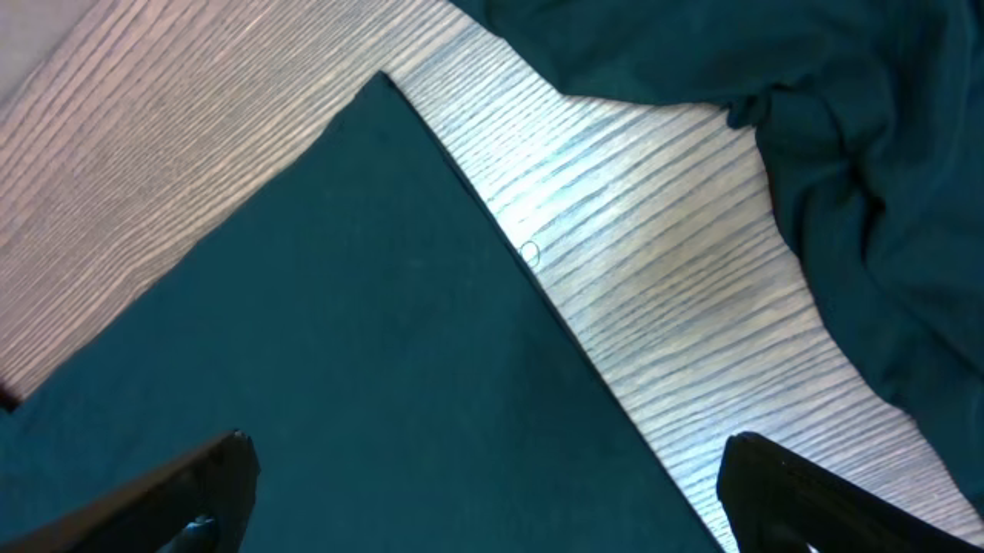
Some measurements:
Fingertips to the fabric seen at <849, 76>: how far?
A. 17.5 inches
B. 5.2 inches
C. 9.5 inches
C
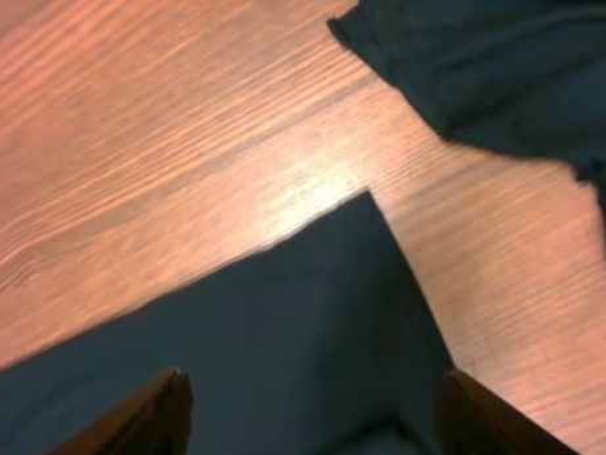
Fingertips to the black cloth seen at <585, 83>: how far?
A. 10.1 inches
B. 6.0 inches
A
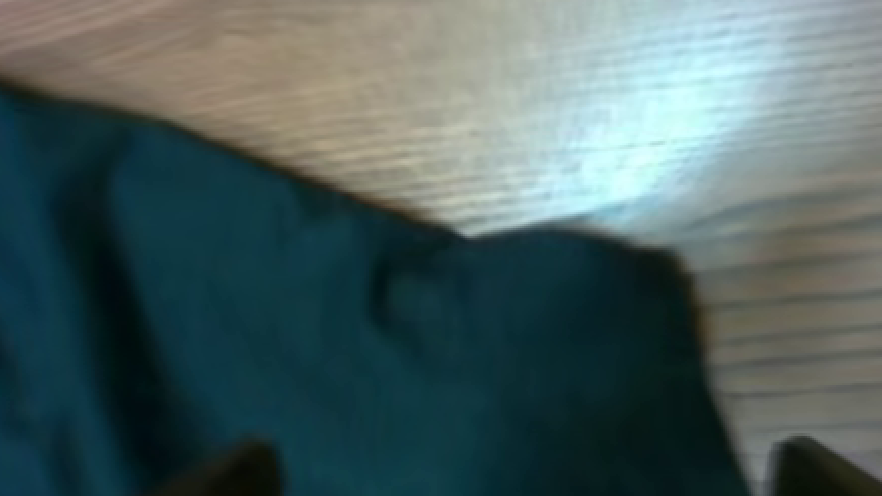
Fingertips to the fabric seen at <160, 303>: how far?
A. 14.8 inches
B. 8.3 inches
B
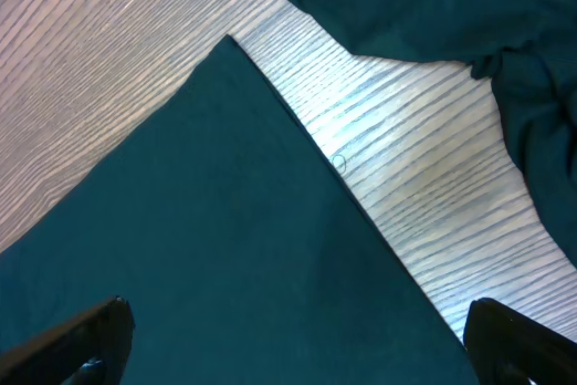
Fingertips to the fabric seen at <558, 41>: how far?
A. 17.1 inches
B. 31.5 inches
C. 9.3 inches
C
